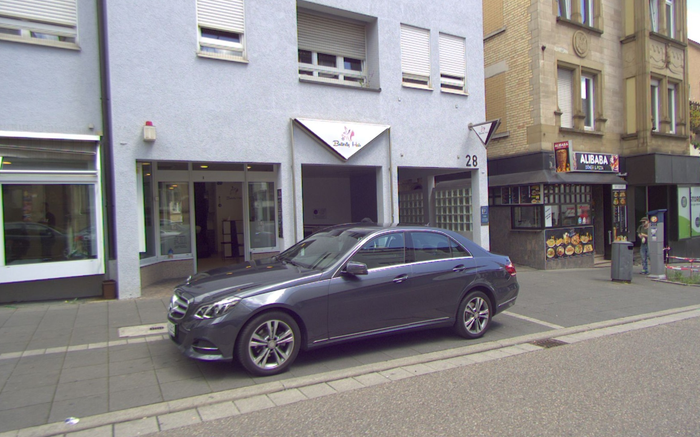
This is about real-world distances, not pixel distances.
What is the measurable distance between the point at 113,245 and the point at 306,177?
10004mm

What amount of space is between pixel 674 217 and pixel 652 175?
3826 millimetres

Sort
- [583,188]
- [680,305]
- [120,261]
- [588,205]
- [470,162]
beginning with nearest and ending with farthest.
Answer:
[120,261] < [680,305] < [470,162] < [583,188] < [588,205]

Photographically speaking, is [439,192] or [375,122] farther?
[439,192]

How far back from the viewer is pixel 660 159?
578 inches

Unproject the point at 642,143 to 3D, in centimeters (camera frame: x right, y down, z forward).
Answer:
(1034, -255, 1480)

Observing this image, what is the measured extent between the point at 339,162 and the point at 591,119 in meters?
10.5

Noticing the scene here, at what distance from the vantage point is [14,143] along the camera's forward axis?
7.00m

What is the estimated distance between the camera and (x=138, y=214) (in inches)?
307

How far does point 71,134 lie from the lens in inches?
290

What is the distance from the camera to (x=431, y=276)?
5277mm

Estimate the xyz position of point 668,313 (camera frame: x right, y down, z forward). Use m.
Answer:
(5.67, 1.62, 7.45)

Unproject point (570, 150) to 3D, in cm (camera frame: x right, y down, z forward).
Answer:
(713, -212, 1350)

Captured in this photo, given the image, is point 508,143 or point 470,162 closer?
point 470,162

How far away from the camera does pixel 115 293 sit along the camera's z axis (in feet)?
24.2

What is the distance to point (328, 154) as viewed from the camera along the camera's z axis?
9.39m

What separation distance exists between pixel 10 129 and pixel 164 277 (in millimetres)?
3820

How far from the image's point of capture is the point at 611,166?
14736 mm

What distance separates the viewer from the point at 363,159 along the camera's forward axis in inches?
386

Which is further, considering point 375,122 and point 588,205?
point 588,205

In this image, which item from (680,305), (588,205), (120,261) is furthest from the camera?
(588,205)

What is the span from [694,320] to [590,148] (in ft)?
29.7

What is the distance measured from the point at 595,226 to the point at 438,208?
642cm
